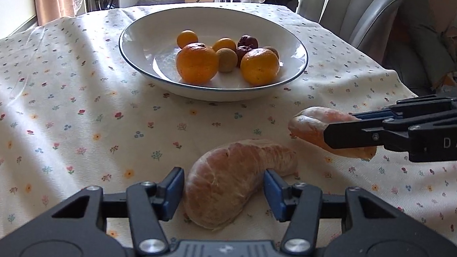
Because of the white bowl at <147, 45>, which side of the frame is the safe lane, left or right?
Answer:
Right.
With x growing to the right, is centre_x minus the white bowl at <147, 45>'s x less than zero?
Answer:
No.
